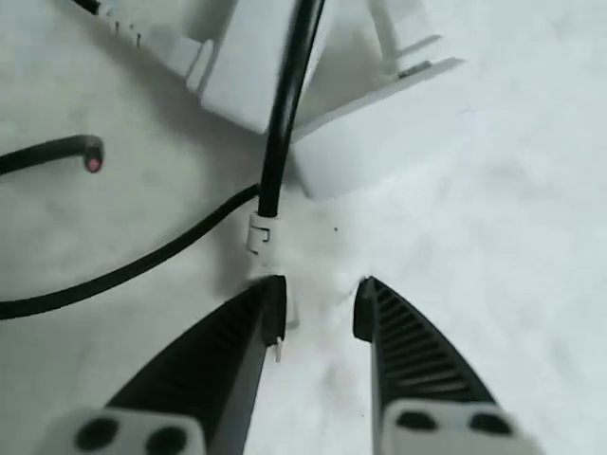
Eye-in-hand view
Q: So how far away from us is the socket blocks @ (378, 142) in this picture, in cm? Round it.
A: 11 cm
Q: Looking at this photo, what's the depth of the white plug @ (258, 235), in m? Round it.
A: 0.12 m
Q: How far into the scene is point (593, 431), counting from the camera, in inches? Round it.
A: 6 in
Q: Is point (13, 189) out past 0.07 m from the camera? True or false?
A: true
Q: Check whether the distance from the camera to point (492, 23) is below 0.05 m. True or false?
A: false
